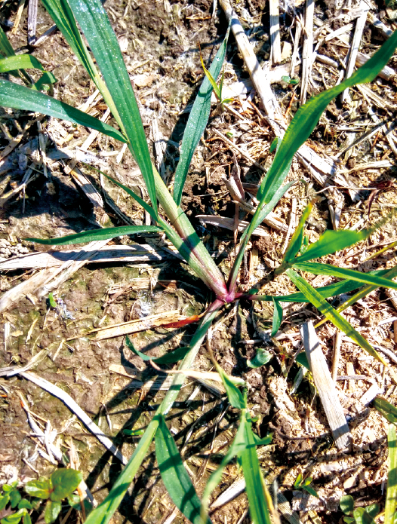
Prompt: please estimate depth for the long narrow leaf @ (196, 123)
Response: 211 mm.

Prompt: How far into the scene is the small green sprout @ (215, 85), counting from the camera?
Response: 207 mm.

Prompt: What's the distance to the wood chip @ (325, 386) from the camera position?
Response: 211 mm.

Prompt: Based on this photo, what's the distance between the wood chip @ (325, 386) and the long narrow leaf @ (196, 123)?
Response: 127 mm.

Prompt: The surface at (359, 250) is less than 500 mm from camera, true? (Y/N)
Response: Y.

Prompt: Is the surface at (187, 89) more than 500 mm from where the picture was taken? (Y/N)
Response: N.

